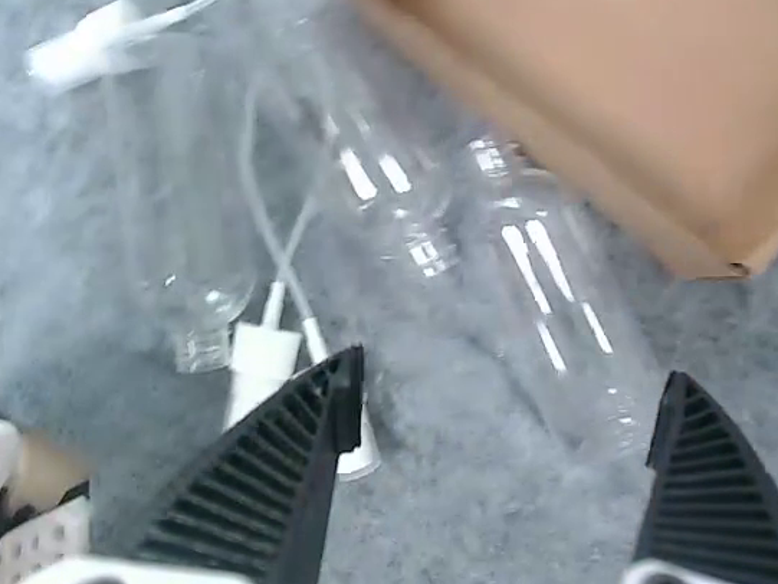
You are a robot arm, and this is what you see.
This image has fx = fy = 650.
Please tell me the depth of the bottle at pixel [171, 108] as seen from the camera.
It's roughly 24.9 cm from the lens.

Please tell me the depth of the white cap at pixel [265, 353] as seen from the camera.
It's roughly 22.3 cm from the lens.

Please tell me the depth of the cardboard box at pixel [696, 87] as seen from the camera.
It's roughly 23.8 cm from the lens.

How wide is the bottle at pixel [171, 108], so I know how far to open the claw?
Close to 4.7 cm.

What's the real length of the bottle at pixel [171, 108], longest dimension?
Probably 12.9 cm.

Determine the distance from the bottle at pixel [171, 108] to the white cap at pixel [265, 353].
Close to 10.3 cm.

